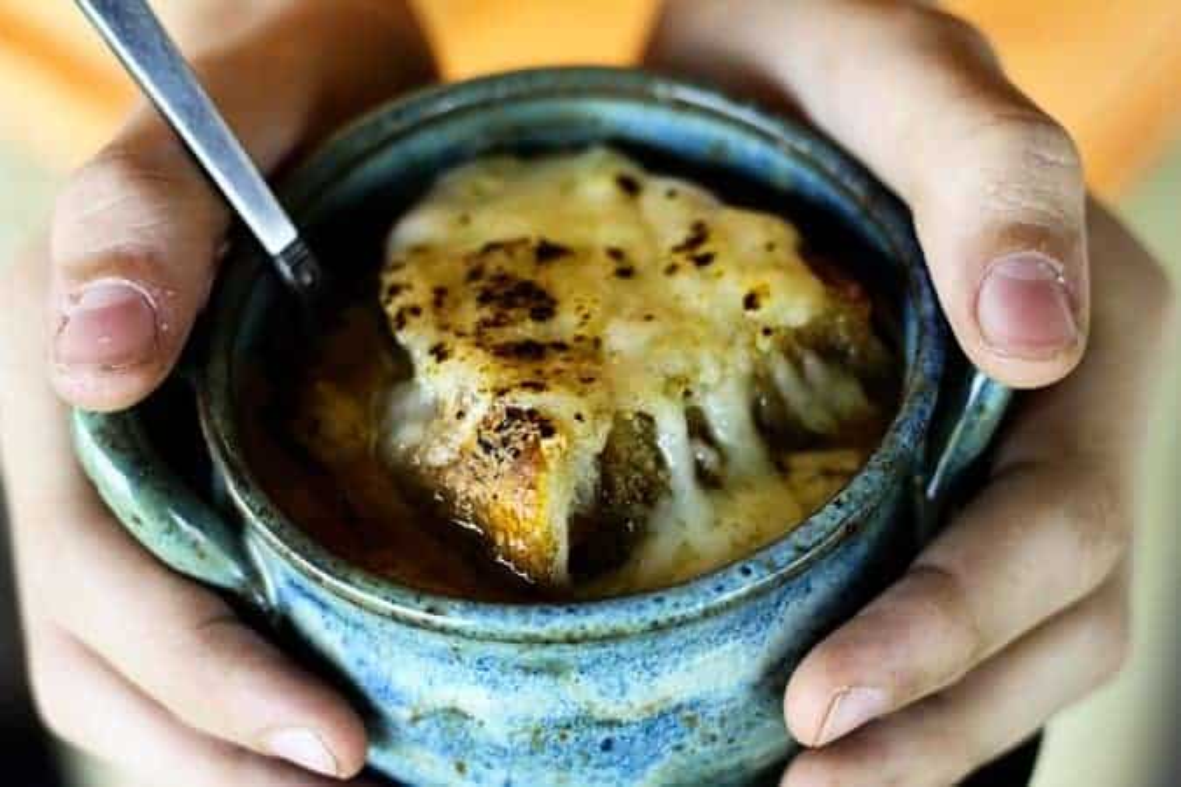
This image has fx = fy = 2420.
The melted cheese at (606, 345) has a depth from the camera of 373 mm.
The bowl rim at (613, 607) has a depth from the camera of 334 mm.
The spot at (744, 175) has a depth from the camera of 418 mm.
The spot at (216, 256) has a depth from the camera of 392 mm.
